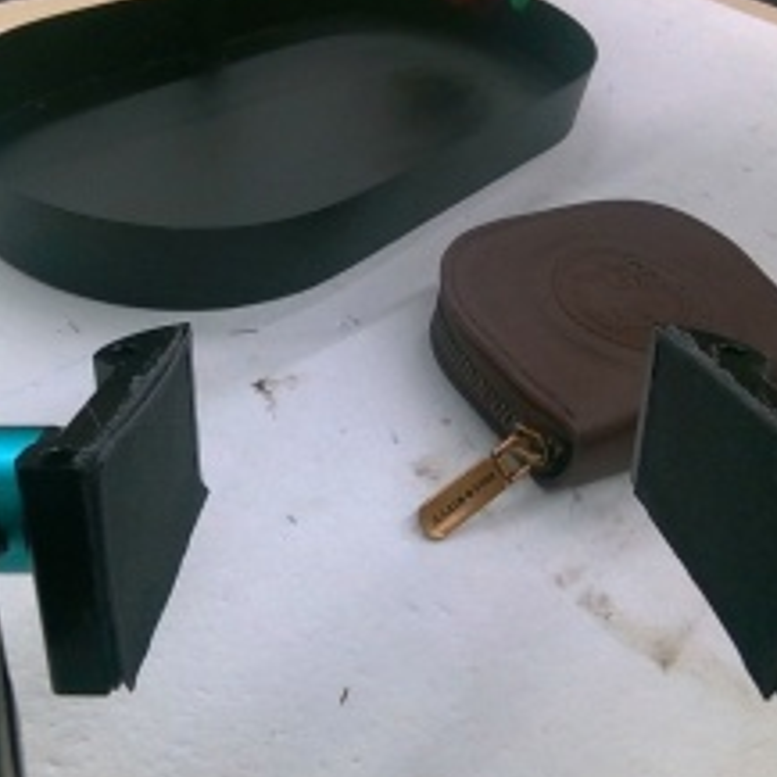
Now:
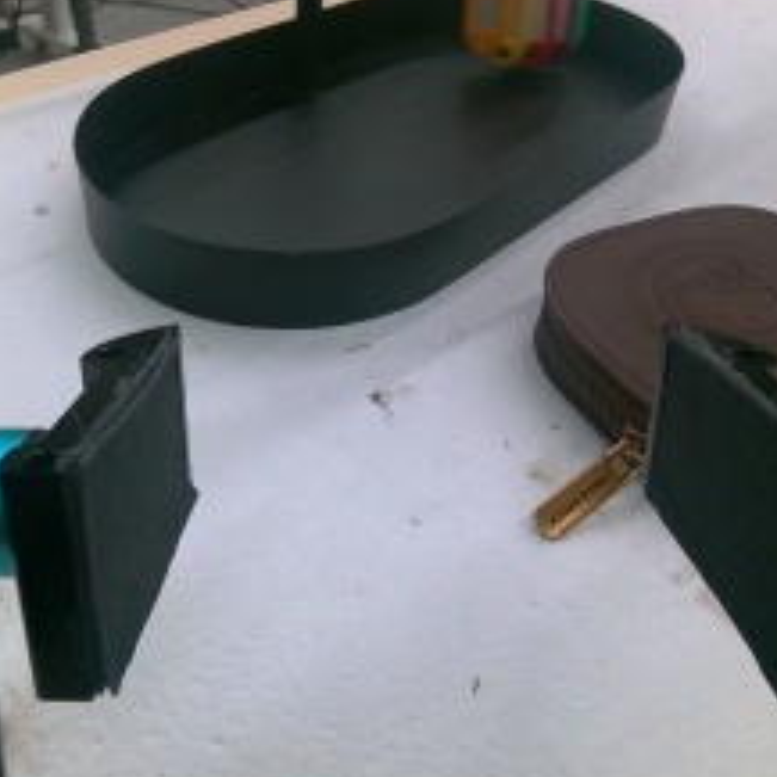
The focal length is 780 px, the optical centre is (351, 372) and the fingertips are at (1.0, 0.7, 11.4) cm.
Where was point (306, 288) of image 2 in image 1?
[190, 267]
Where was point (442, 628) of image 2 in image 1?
[313, 634]
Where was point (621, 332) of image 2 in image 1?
[516, 324]
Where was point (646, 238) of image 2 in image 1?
[548, 229]
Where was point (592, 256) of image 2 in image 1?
[491, 246]
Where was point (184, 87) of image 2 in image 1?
[75, 49]
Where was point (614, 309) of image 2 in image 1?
[509, 301]
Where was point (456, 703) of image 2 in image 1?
[321, 715]
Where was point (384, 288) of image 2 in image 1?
[279, 271]
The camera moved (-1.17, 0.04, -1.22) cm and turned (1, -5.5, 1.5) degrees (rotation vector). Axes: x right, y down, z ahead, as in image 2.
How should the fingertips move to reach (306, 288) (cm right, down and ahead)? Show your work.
In image 1: (190, 267)
Lens distortion: small
Corrected for the turn = (190, 267) rotated by (-1, 5.5, -1.5) degrees = (265, 286)
Shift in x = 265 - 306 = -41 px
Pixels from centre = 265 - 351 = -86 px
Depth = (focal length * move right - pixels from centre * move ahead) / shift = (780 * (-1.17) - (-86) * (-1.22)) / (-41) = (-912.6 - 104.92) / (-41) = -1017.52 / (-41) = 24.8 cm
Right of the camera = (x - centre x) * depth / focal length = (306 - 351) * 24.8 / 780 = -1.4 cm
Down from the camera = (y - centre y) * depth / focal length = (288 - 372) * 24.8 / 780 = -2.7 cm
From the fingertips = (right, down, depth) - fingertips = (-1.4, -2.7, 24.8) - (1.0, 0.7, 11.4) = (-2.4, -3.4, 13.4) cm
Is that point where the fingertips would close? no
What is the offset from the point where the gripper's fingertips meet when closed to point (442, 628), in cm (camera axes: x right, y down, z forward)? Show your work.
In image 1: (313, 634)
Lens distortion: small
Corrected for the turn = (313, 634) rotated by (-1, 5.5, -1.5) degrees = (395, 649)
Shift in x = 395 - 442 = -47 px
Pixels from centre = 395 - 351 = 44 px
Depth = (focal length * move right - pixels from centre * move ahead) / shift = (780 * (-1.17) - 44 * (-1.22)) / (-47) = (-912.6 - (-53.68)) / (-47) = -858.92 / (-47) = 18.3 cm
Right of the camera = (x - centre x) * depth / focal length = (442 - 351) * 18.3 / 780 = 2.1 cm
Down from the camera = (y - centre y) * depth / focal length = (628 - 372) * 18.3 / 780 = 6.0 cm
From the fingertips = (right, down, depth) - fingertips = (2.1, 6.0, 18.3) - (1.0, 0.7, 11.4) = (1.1, 5.3, 6.9) cm
Is that point where the fingertips would close? no
